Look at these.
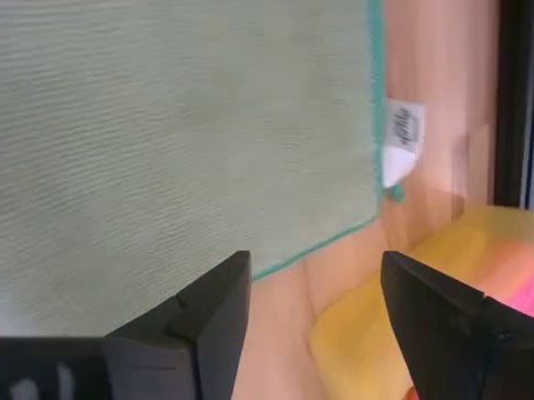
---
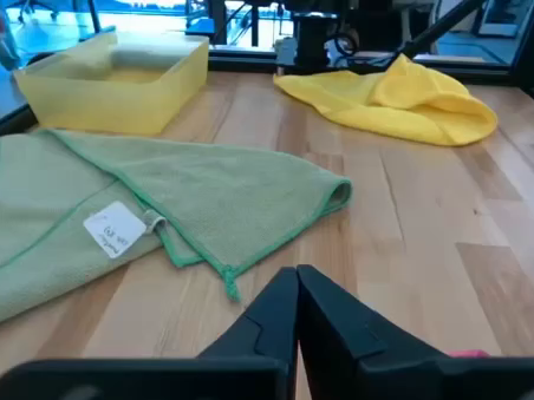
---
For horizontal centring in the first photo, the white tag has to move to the left.
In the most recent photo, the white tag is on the left.
